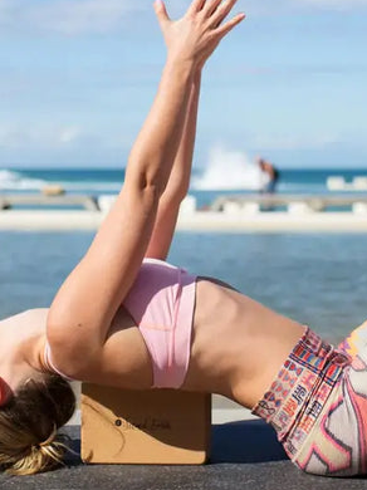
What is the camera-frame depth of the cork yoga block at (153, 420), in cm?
275.0
